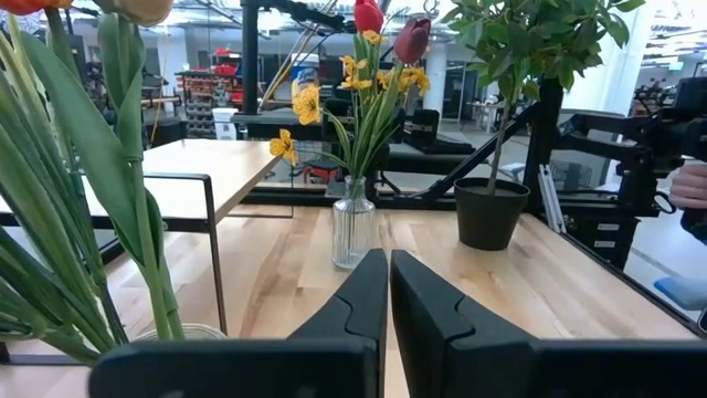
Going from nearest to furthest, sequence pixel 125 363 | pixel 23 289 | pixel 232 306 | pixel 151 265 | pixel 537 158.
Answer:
1. pixel 125 363
2. pixel 23 289
3. pixel 151 265
4. pixel 232 306
5. pixel 537 158

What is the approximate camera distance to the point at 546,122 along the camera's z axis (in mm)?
716

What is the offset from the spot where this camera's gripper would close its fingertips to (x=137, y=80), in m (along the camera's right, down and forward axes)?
(-0.109, -0.075, 0.051)

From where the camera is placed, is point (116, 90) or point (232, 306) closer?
point (116, 90)

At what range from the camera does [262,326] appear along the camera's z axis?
409 mm

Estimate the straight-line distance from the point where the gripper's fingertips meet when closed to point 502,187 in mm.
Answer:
678

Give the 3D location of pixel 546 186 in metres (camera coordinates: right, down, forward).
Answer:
(0.403, -0.034, 0.756)

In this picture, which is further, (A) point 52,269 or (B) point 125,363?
(A) point 52,269

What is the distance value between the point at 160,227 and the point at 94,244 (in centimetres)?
2.9

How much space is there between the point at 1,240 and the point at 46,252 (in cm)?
1.9

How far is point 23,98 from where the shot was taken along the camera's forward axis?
13.1 cm

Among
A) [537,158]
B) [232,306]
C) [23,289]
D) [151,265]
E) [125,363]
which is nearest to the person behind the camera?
[125,363]

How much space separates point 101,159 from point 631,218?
94.5cm

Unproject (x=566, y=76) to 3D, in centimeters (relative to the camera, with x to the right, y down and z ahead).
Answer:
(33.9, -20.3, 57.3)

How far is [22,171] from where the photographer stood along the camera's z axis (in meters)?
0.114

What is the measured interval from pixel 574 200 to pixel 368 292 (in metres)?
0.875

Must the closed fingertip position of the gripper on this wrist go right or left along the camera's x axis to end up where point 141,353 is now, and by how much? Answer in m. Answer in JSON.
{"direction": "left", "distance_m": 0.031}

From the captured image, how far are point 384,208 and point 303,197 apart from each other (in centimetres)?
19.4

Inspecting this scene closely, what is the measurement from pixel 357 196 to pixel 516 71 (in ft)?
1.092

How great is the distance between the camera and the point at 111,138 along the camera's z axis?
15.1 cm

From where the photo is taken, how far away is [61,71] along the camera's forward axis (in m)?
0.140

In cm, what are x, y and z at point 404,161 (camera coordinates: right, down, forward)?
(11.7, -9.8, 86.8)

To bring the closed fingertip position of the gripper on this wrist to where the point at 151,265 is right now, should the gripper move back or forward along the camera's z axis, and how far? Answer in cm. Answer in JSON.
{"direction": "forward", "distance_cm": 4.6}

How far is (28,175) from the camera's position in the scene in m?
0.115

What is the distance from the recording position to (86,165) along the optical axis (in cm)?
14.7

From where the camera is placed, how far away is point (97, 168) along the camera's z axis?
149mm

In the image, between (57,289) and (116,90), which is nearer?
(57,289)
